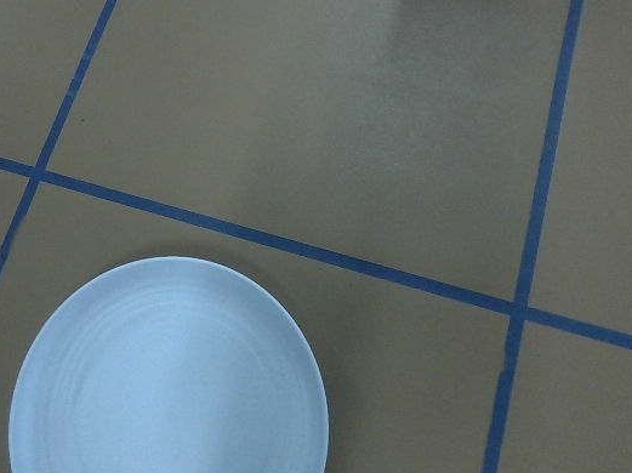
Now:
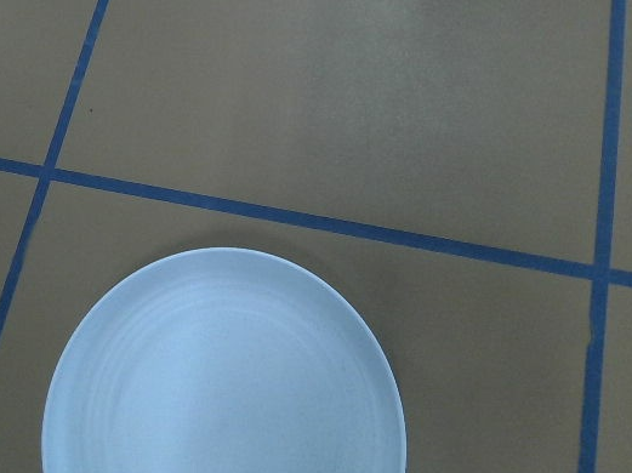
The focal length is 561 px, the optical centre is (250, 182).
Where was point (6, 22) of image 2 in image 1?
[13, 31]
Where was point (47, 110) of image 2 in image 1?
[43, 117]
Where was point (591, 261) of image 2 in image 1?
[512, 298]
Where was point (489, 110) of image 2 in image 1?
[437, 154]
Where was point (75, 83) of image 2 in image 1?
[70, 93]
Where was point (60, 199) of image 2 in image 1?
[46, 199]
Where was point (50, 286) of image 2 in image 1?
[30, 277]
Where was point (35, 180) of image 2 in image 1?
[26, 179]
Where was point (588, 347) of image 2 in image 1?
[500, 375]
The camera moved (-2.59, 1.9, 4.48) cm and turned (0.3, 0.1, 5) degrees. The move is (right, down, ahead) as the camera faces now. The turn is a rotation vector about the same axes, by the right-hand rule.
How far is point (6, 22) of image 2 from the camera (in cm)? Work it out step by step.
Same point in image 1: (13, 31)
Lens distortion: small
Corrected for the turn = (13, 31) rotated by (-0.3, -0.1, -5) degrees = (0, 55)
Shift in y = 55 − 22 = 33 px
Pixels from centre = 55 − 182 = -127 px
Depth = (focal length × move down − pixels from centre × move ahead) / shift = (561 × 1.9 − (-127) × 4.48) / 33 = (1065.9 − (-568.96)) / 33 = 1634.86 / 33 = 49.5 cm
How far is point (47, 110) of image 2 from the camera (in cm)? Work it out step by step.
Same point in image 1: (43, 117)
Lens distortion: small
Corrected for the turn = (43, 117) rotated by (-0.3, -0.1, -5) degrees = (37, 138)
Shift in y = 138 − 110 = 28 px
Pixels from centre = 138 − 182 = -44 px
Depth = (focal length × move down − pixels from centre × move ahead) / shift = (561 × 1.9 − (-44) × 4.48) / 28 = (1065.9 − (-197.12)) / 28 = 1263.02 / 28 = 45.1 cm
